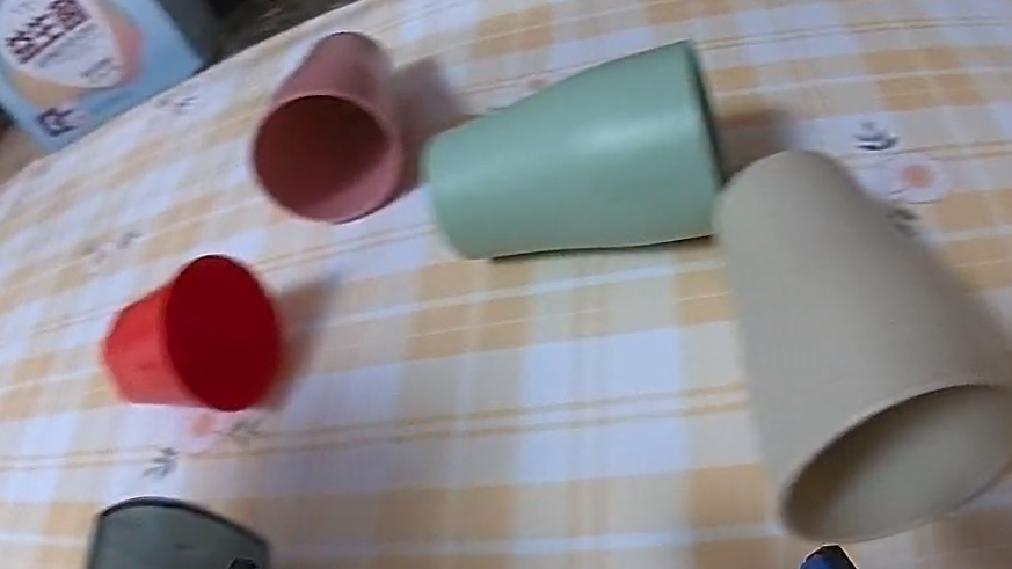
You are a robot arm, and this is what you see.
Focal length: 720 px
### Leaving out the nearer of the pink cup @ x=336, y=132 and the beige cup @ x=866, y=342 to the camera, is the pink cup @ x=336, y=132 the one left?
Yes.

### If the photo were flipped vertically, which side would the pink cup @ x=336, y=132 be on, left or right?
Left.

### Two claims: the green cup @ x=577, y=154 is to the left of the beige cup @ x=866, y=342, or the green cup @ x=577, y=154 is to the right of the beige cup @ x=866, y=342, from the camera's view. Which direction appears in the true claim: left or right?
Left.

### From the camera's viewpoint, should the beige cup @ x=866, y=342 be moved right or left to close the sideways gap to the red cup @ x=199, y=334?
Left.

### Compared with panning left, does panning the camera right carry more or less chance of the pink cup @ x=336, y=132 blocking the middle of the view?
Less.

### If the camera swivels sideways, in which direction, left or right, does the red cup @ x=199, y=334 get centred before it is lost?
Left.

